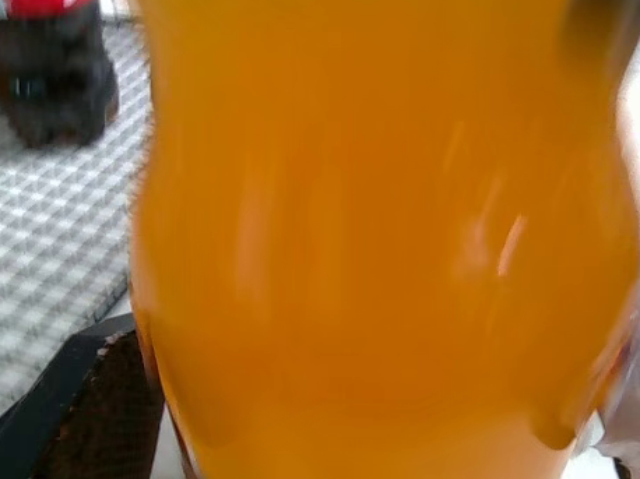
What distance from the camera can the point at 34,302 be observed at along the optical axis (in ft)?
0.662

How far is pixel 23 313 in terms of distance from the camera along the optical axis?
19.7 cm

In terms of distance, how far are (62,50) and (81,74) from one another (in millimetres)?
13

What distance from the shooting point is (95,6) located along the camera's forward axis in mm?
258

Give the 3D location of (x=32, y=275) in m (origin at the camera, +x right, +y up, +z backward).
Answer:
(-0.111, -0.014, -0.213)

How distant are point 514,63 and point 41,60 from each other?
0.250 metres

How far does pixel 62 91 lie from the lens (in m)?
0.256

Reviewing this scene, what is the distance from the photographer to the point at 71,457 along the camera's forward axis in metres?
0.060

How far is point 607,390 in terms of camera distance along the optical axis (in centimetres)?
6.9

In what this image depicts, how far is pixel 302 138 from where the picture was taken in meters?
0.051

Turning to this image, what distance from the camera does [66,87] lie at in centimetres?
25.7

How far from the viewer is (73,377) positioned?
0.065 meters

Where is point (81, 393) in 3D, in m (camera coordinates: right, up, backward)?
(-0.028, -0.018, -0.063)

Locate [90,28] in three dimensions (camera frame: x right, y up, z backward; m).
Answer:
(-0.104, 0.095, -0.256)
